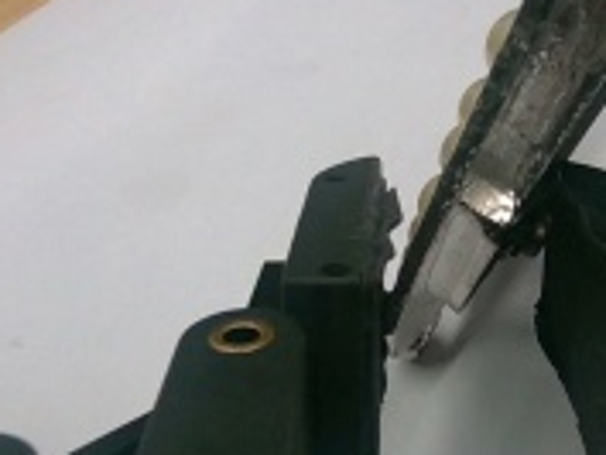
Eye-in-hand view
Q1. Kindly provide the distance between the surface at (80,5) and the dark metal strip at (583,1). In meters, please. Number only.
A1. 0.288

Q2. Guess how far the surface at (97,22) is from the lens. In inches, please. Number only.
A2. 12.5

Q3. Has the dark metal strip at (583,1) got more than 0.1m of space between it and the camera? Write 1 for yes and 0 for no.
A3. 0

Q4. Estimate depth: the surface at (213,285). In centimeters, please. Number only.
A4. 20.0

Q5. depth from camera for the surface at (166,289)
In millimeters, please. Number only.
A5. 203

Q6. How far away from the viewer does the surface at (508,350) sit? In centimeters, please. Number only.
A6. 16.2

